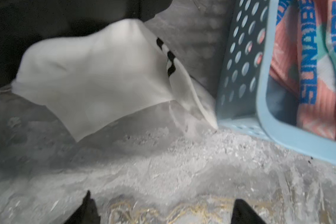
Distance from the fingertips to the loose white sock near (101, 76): 0.114 m.
